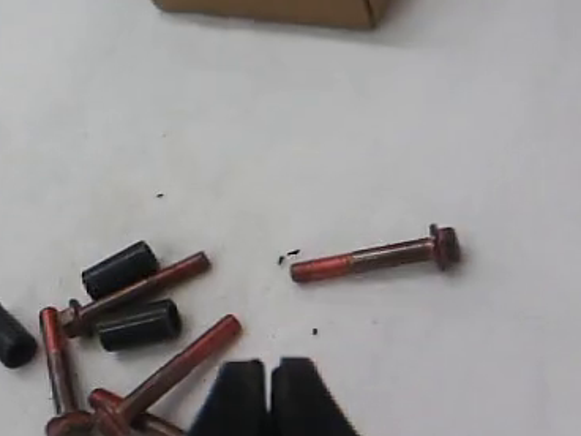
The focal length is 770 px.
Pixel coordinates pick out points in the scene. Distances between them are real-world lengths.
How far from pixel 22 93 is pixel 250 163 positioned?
17.4 cm

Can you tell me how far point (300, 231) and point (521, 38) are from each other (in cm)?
14.9

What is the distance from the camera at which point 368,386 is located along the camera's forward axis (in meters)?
0.314

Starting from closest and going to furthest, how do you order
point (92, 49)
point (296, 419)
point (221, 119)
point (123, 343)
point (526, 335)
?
point (296, 419), point (526, 335), point (123, 343), point (221, 119), point (92, 49)

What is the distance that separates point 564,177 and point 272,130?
0.146m

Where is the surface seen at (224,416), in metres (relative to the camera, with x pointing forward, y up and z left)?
(0.103, -0.026, 0.009)

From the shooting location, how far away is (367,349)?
322mm

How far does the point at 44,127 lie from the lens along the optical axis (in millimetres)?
453

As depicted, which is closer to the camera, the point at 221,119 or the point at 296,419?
the point at 296,419

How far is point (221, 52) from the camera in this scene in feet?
1.464

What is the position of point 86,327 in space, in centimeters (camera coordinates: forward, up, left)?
(36.0, -5.2, 9.6)

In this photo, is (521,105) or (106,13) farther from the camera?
(106,13)

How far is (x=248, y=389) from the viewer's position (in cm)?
11.2

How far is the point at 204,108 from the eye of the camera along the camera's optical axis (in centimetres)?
42.5

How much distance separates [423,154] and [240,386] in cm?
27.0

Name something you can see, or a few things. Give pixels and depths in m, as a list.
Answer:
- lone bolt (374, 255): 0.336 m

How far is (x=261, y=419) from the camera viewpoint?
0.352ft

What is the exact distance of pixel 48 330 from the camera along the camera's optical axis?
0.362m
